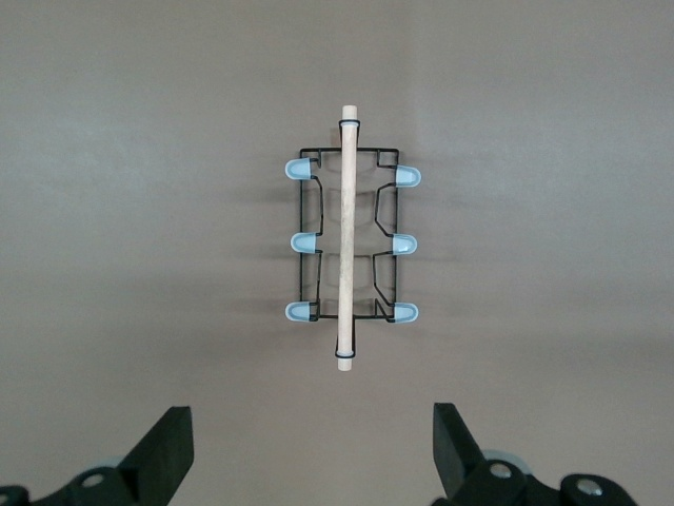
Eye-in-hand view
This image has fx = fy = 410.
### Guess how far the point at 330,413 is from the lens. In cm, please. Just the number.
58.0

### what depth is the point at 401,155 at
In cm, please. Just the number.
54.1

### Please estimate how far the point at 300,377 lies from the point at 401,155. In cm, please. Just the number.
33.6

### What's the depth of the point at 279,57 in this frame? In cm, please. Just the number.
53.2

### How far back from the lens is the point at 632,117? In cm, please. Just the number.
52.9

